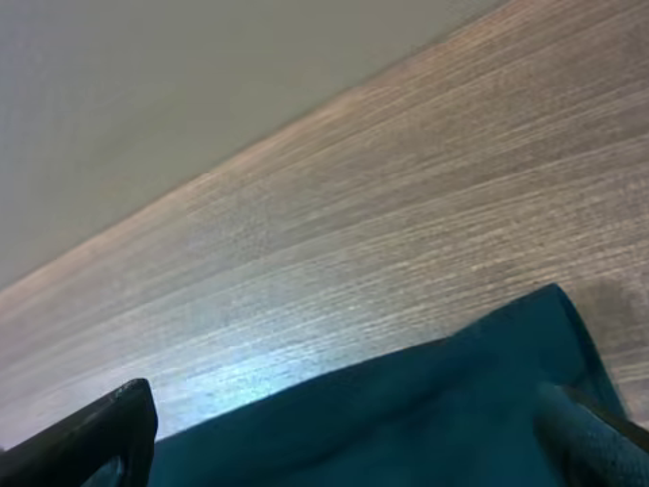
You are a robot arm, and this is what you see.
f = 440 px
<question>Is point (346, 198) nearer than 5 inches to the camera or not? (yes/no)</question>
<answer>no</answer>
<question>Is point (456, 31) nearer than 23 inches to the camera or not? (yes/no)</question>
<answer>yes</answer>
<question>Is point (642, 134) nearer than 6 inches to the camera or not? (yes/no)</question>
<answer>no</answer>
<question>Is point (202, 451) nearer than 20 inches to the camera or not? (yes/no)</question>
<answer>yes</answer>
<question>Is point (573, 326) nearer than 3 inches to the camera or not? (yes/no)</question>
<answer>no</answer>
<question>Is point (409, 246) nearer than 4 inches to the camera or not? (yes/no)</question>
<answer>no</answer>
